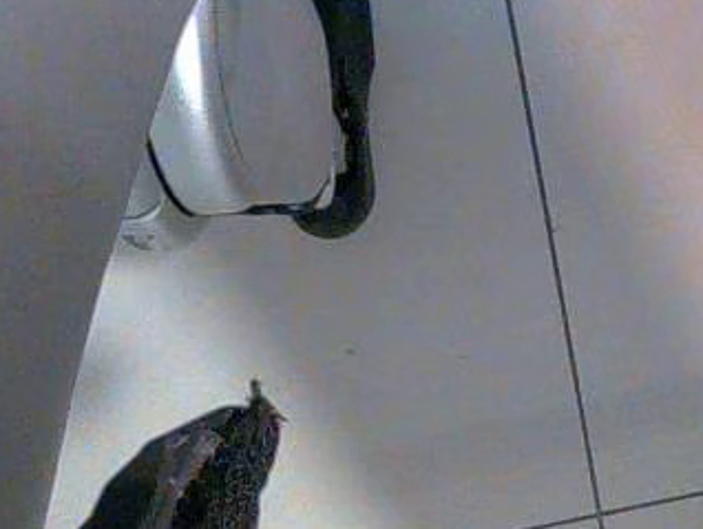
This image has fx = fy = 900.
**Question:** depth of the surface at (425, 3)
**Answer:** 56.9 cm

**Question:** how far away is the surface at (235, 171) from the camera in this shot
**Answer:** 21.7 cm

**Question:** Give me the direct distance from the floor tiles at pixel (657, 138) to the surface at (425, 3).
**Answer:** 17.6 cm

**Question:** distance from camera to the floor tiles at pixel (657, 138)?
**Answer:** 58.8 cm

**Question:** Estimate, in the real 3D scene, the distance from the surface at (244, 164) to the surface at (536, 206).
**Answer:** 41.2 cm

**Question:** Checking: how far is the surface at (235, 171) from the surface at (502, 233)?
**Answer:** 41.5 cm

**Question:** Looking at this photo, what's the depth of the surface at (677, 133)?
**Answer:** 58.6 cm

